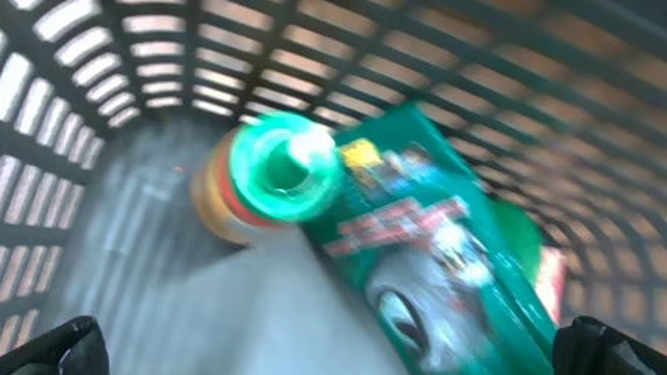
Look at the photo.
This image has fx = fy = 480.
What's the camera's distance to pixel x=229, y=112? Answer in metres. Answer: It's about 0.316 metres away.
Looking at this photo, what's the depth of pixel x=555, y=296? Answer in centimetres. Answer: Maybe 36.6 centimetres.
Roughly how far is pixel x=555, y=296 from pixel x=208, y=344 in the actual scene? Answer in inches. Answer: Just about 10.1 inches.
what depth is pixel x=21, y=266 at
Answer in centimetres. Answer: 23.9 centimetres from the camera.
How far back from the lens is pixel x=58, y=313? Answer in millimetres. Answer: Its depth is about 281 millimetres.
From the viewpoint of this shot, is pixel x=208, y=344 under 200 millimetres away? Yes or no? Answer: No.
